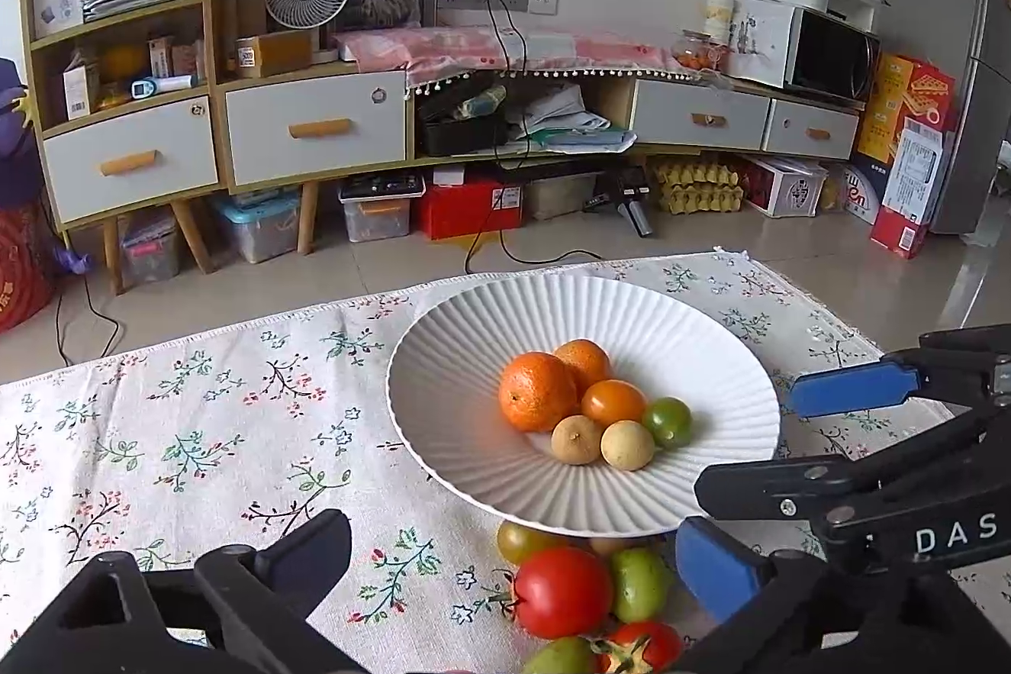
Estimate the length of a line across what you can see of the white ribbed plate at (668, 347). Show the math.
Actual size ≈ 20.4 cm
Opposite edges: (389, 366), (776, 445)
Apparent size = √((776 - 389)² + (445 - 366)²) = 395 px
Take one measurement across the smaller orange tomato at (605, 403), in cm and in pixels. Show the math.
Actual size ≈ 3.5 cm
Opposite edges: (580, 408), (644, 396)
Apparent size = √((644 - 580)² + (408 - 396)²) = 65 px
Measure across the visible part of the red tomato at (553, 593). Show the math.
Actual size ≈ 3.9 cm
Opposite edges: (515, 601), (611, 582)
Apparent size = √((611 - 515)² + (601 - 582)²) = 98 px
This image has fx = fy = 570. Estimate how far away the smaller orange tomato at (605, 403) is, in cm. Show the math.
Distance from the camera = focal length × actual size / apparent size = 570 × 3.5 / 65 = 30.7 cm
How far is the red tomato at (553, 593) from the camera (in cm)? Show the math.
Distance from the camera = focal length × actual size / apparent size = 570 × 3.9 / 98 = 22.7 cm
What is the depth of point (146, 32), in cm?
82.5
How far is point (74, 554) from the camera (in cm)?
21.9
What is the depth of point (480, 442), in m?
0.288
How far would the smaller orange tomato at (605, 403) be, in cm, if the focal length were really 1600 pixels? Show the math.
Distance from the camera = focal length × actual size / apparent size = 1600 × 3.5 / 65 = 86.2 cm
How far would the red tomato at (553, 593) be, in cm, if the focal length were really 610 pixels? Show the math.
Distance from the camera = focal length × actual size / apparent size = 610 × 3.9 / 98 = 24.3 cm
